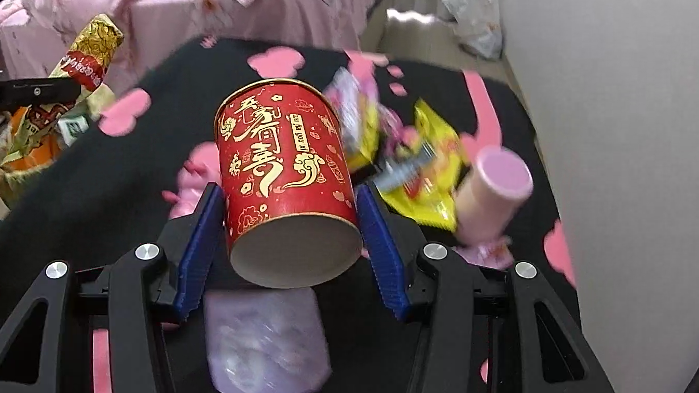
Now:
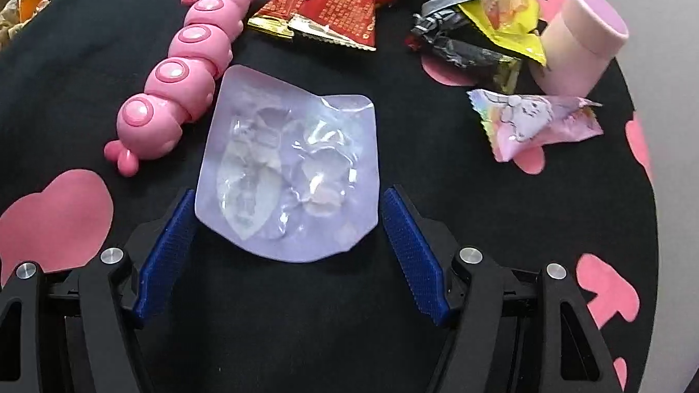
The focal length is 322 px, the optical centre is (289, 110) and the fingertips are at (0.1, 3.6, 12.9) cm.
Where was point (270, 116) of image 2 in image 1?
[244, 317]
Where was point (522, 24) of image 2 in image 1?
[441, 186]
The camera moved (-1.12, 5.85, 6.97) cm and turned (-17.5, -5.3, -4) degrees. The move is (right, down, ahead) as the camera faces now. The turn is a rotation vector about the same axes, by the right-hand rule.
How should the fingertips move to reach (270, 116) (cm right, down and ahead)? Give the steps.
In image 1: (244, 317)
Lens distortion: too large to triangulate
Depth by eye ~ 14.0 cm
Right of the camera = (x - centre x) * depth / focal length = (270 - 289) * 14.0 / 322 = -0.8 cm
Down from the camera = (y - centre y) * depth / focal length = (116 - 110) * 14.0 / 322 = 0.3 cm
Offset = (right, down, depth) - fingertips = (-0.8, 0.3, 14.0) - (0.1, 3.6, 12.9) = (-0.9, -3.3, 1.1) cm
If I closed now, would that point be between the fingertips? no
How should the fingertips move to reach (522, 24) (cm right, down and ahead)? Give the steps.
In image 1: (441, 186)
Lens distortion: too large to triangulate
Depth by eye ~ 17.5 cm
Right of the camera ~ 16.2 cm
Down from the camera ~ -6.0 cm
Offset = (right, down, depth) - fingertips = (16.2, -6.0, 17.5) - (0.1, 3.6, 12.9) = (16.1, -9.6, 4.6) cm
If I closed now, would that point be between the fingertips? no
